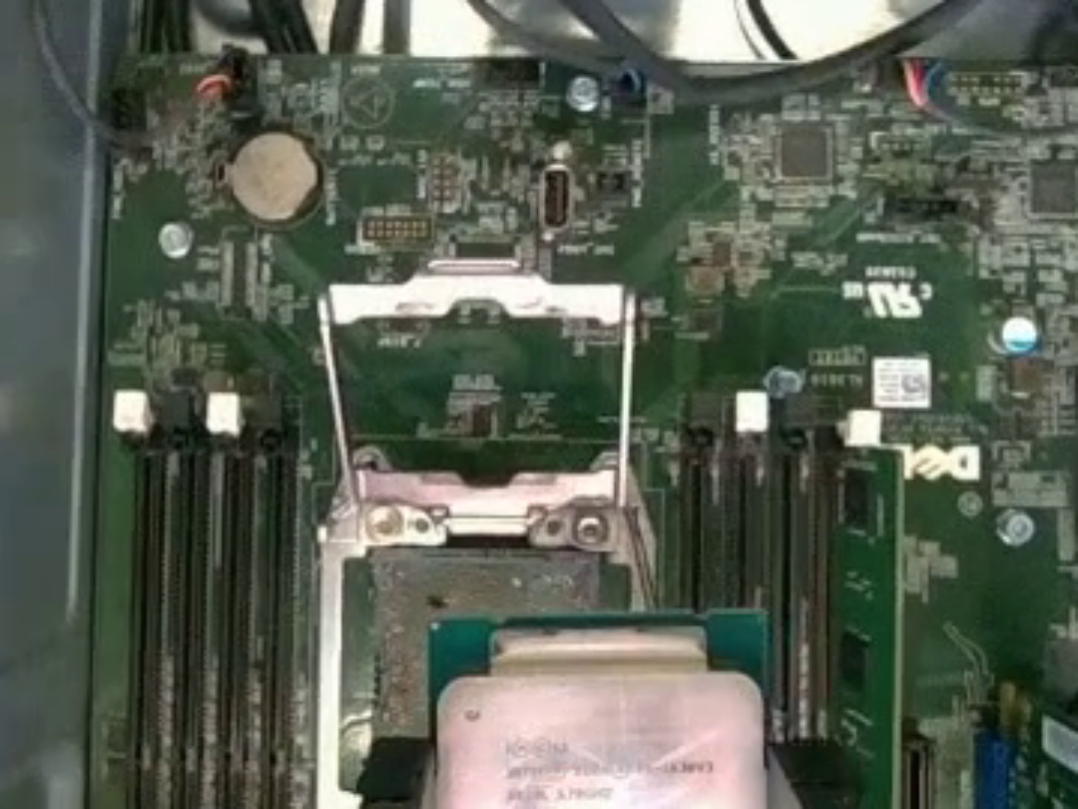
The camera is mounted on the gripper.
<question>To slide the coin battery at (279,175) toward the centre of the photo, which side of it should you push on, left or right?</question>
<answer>Left</answer>
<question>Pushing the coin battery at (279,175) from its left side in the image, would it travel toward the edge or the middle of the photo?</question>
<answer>The middle</answer>
